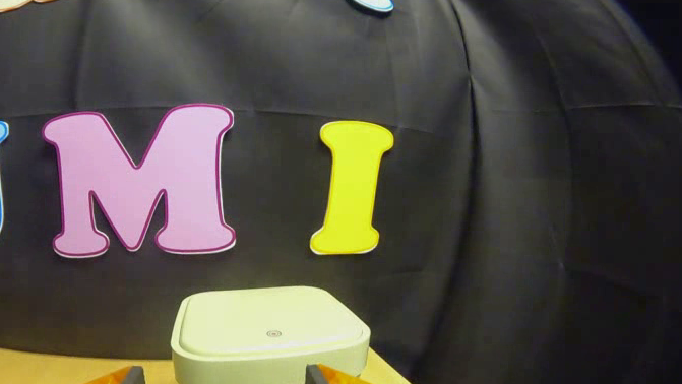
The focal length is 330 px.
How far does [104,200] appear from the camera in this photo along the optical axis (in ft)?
1.482

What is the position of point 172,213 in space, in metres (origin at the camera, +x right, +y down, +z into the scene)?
(-0.292, 0.040, 0.512)

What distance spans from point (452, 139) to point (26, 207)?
3.061 ft

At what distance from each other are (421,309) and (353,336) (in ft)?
1.858

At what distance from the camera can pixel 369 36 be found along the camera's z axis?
660mm

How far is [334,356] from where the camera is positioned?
260 mm

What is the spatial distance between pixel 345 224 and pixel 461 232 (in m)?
0.336

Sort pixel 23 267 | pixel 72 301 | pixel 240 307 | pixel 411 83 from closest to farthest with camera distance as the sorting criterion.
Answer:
pixel 240 307, pixel 23 267, pixel 72 301, pixel 411 83

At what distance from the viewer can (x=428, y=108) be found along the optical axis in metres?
0.731

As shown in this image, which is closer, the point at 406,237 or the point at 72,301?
the point at 72,301

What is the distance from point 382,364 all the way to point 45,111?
34.98 inches

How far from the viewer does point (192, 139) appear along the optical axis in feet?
1.687

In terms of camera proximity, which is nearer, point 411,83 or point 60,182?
point 60,182

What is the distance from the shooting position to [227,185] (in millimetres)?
552

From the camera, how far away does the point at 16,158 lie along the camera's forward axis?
0.359m

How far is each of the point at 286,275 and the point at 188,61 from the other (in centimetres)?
50.8

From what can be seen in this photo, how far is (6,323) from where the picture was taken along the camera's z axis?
0.378 metres

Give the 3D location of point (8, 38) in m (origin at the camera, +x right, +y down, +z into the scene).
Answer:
(-0.572, -0.396, 0.309)

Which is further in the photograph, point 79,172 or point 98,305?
point 98,305

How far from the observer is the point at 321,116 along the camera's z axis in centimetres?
61.5

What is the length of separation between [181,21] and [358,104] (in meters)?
0.388

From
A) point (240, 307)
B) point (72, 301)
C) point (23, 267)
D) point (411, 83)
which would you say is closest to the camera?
point (240, 307)

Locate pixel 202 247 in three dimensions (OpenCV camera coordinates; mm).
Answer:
(-249, 114, 546)
